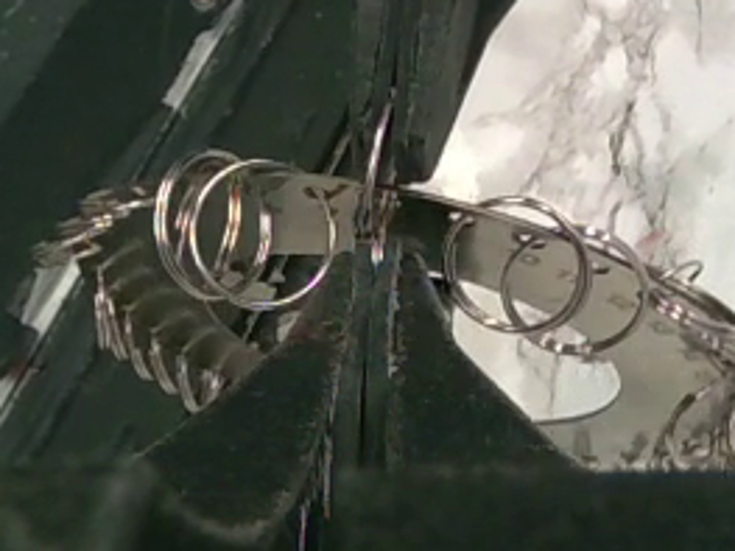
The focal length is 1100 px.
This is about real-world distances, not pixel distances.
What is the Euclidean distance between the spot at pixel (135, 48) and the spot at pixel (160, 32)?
12 mm.
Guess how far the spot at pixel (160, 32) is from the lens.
435 mm.
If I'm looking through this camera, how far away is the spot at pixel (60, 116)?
427 mm.
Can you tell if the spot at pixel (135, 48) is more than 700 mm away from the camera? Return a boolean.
False
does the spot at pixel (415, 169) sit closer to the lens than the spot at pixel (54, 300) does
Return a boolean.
True
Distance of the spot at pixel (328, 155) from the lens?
409 mm.
